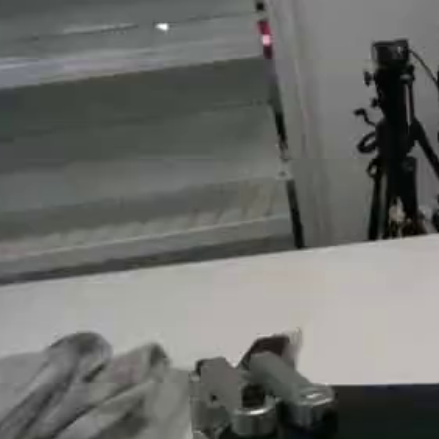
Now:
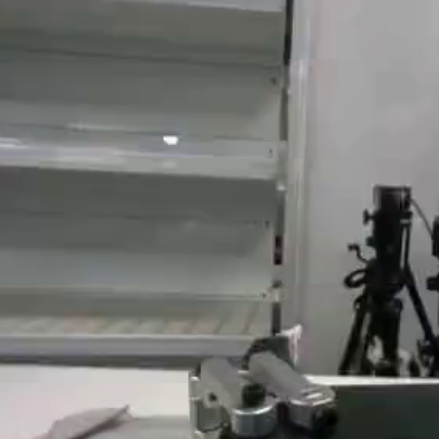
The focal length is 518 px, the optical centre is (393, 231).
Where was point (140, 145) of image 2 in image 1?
[125, 43]
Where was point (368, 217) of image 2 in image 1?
[369, 78]
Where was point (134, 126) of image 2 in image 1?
[110, 22]
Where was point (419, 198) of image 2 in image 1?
[419, 48]
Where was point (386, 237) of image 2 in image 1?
[391, 96]
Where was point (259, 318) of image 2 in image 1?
[279, 198]
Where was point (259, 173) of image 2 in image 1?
[248, 52]
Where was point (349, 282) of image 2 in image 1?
[362, 147]
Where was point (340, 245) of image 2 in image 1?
[345, 110]
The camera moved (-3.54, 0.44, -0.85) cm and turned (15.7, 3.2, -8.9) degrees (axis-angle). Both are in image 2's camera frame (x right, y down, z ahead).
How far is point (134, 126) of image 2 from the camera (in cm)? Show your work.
Match in image 1: (110, 22)
Lens distortion: small
With the camera's turn undone = (110, 22) rotated by (-15.7, -3.2, 8.9) degrees = (119, 130)
Disparity in x = 119 - 134 = -15 px
Pixels from centre = 119 - 393 = -274 px
Depth = (focal length * move right - pixels from centre * move ahead) / disparity = (518 * (-3.54) - (-274) * (-0.85)) / (-15) = (-1833.72 - 232.9) / (-15) = -2066.62 / (-15) = 137.8 cm
